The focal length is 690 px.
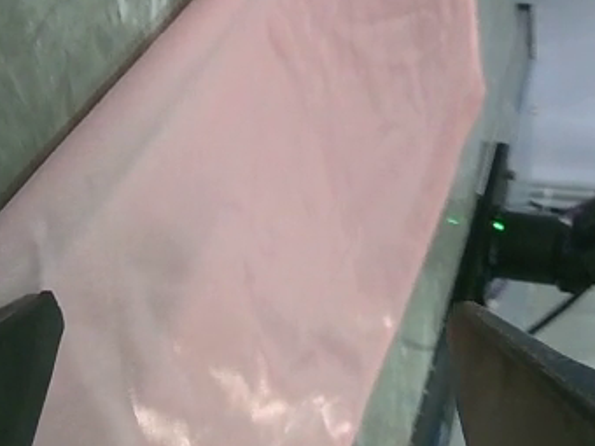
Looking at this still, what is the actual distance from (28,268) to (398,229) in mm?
276

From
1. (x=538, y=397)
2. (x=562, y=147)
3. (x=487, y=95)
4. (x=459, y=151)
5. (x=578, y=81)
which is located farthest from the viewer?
(x=562, y=147)

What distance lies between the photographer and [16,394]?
0.125 metres

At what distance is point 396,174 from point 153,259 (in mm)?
219

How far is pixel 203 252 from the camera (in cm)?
21.0

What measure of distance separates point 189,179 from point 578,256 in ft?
1.466

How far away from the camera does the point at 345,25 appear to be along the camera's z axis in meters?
0.294

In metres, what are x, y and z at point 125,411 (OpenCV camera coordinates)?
(-0.047, 0.051, 0.183)

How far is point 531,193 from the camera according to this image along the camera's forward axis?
37.38 inches

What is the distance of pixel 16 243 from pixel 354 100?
198 mm

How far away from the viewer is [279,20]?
0.239m

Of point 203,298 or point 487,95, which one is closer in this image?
point 203,298

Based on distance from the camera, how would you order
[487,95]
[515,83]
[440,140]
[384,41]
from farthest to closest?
[515,83] → [487,95] → [440,140] → [384,41]

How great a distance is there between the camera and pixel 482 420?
0.124 m

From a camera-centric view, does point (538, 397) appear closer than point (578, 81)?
Yes

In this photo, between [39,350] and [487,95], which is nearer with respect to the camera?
[39,350]

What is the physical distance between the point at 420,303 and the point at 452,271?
3.47 inches

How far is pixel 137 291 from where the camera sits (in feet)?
0.597

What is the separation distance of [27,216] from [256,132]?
0.102 metres

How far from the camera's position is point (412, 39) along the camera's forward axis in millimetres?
383

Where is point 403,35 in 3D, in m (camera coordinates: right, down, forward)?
(0.056, -0.099, 0.366)

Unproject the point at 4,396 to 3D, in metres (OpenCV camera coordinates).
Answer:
(-0.052, 0.031, 0.119)

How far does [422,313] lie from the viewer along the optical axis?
18.62 inches
